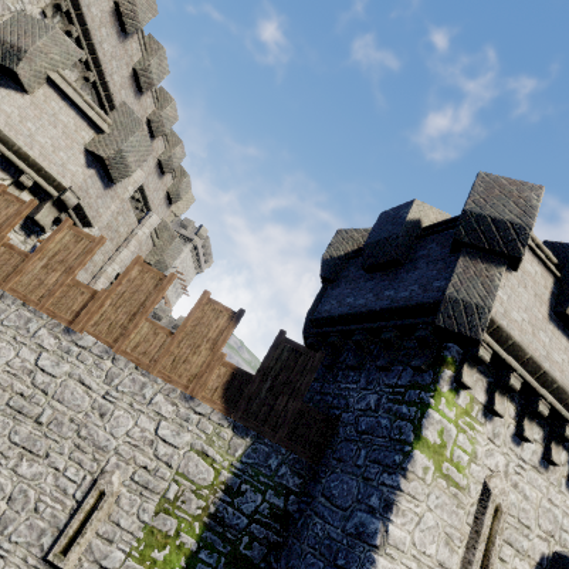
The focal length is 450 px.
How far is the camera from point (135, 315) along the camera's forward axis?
10.5 meters

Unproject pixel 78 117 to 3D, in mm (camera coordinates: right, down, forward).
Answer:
(-6258, -5163, 13978)

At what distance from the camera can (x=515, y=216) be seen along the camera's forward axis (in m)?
8.72

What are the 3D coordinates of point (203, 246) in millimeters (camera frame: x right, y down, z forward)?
(-12639, -6283, 72632)

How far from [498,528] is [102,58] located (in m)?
19.9

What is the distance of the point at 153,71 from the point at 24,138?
366 inches

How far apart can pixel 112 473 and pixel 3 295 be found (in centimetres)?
474

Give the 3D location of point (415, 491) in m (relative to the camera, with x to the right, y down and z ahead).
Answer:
(2.15, 3.36, 7.50)

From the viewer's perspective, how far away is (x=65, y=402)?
381 inches

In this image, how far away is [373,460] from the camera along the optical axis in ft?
27.1

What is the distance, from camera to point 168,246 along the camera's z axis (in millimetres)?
20679

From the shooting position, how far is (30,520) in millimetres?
8804

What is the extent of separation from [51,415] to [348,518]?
243 inches

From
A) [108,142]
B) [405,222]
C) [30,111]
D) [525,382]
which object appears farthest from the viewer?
[108,142]

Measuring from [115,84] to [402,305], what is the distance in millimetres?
16489

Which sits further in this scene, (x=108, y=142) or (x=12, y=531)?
(x=108, y=142)

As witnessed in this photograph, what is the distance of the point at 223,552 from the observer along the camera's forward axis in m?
8.74

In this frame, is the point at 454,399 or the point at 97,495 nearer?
the point at 454,399

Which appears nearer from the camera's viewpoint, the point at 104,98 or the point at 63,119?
the point at 63,119

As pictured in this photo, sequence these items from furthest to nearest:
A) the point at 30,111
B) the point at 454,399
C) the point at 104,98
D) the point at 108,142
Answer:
the point at 104,98 → the point at 108,142 → the point at 30,111 → the point at 454,399

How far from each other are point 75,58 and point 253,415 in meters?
11.9

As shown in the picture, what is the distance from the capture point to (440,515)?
7.70 meters

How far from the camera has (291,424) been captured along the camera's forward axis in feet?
31.9
